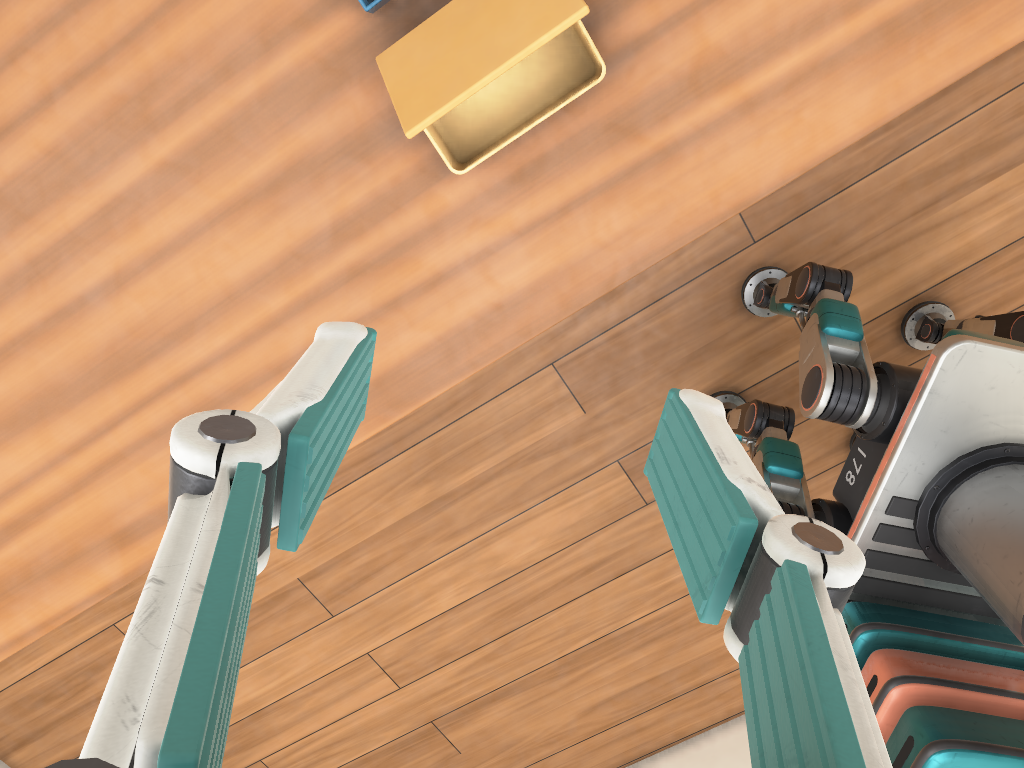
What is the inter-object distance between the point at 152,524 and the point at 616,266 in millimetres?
534

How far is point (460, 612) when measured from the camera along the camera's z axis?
1746 mm

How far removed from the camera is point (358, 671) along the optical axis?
1.82m

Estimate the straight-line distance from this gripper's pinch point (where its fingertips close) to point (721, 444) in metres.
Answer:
0.04

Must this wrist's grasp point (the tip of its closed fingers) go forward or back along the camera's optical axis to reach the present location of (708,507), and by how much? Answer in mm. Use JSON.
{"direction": "back", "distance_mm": 24}

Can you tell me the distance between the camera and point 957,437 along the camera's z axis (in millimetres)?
941

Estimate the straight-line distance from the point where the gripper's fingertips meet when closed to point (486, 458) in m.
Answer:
1.42

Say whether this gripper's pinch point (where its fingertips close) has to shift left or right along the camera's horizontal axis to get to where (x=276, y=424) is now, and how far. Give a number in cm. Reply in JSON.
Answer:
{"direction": "left", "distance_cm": 4.2}

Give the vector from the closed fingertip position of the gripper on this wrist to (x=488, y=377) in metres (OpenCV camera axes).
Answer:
(-0.048, -0.024, 1.341)

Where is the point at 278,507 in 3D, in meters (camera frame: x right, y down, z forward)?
(-0.043, 0.023, 0.141)

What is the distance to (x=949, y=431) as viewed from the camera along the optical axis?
938 millimetres

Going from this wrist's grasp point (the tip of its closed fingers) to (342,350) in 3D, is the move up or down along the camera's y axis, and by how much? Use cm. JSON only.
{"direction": "up", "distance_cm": 1.8}

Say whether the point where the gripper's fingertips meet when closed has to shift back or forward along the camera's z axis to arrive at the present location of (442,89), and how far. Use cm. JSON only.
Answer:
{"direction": "forward", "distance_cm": 32.6}

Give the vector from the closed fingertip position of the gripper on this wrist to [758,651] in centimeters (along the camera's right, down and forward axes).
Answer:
(3.9, 3.2, -5.0)

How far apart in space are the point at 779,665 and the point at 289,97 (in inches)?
24.12

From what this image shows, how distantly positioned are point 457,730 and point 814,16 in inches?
70.00

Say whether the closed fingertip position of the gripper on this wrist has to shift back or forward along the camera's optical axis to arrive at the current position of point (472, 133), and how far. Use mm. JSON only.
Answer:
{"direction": "forward", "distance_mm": 449}

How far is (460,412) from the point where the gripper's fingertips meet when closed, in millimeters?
1377

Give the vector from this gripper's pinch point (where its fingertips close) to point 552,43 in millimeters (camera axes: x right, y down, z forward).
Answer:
(31, -279, 423)

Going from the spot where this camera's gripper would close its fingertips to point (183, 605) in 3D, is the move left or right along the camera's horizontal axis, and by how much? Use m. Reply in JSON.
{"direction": "left", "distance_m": 0.039}
